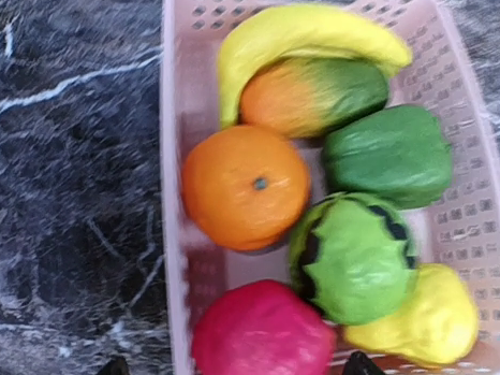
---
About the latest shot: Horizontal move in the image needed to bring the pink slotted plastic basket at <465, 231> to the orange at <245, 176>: left.
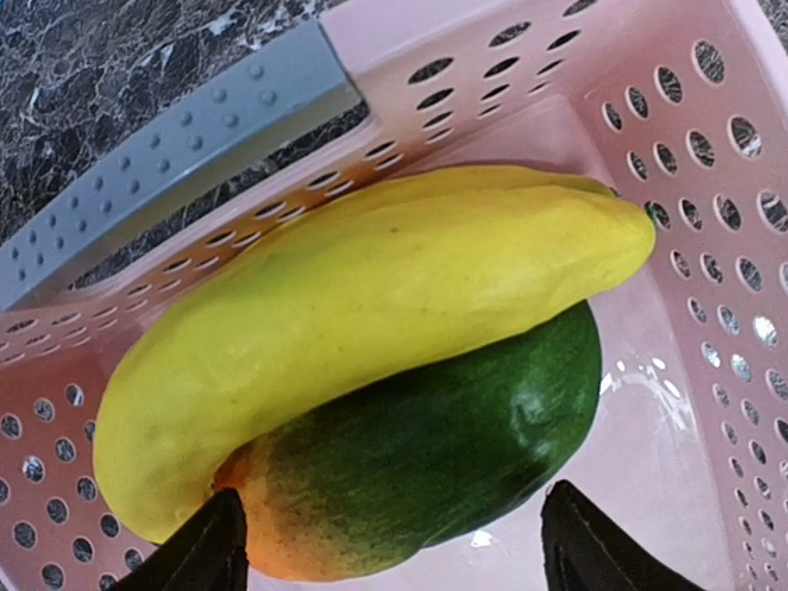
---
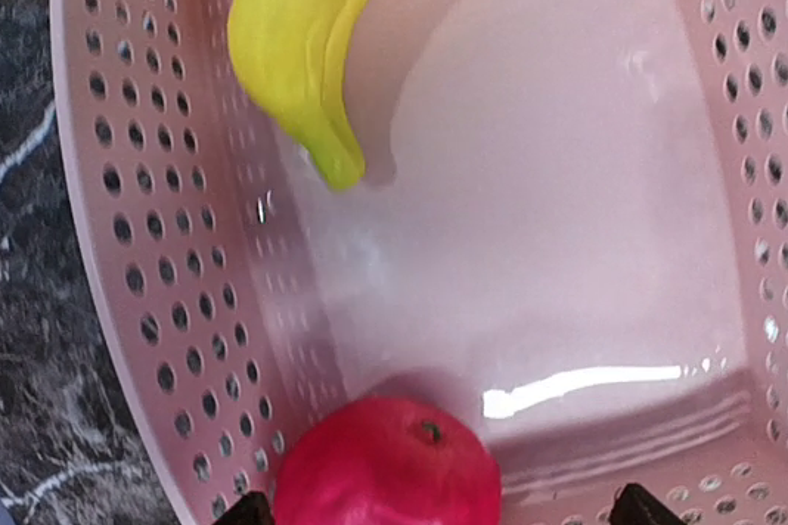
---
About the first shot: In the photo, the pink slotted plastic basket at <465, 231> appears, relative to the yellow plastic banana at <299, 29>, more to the right.
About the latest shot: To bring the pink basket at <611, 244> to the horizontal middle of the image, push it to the left.
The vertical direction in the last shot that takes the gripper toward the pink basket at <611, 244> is up.
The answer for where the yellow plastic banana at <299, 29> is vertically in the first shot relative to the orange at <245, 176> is up.
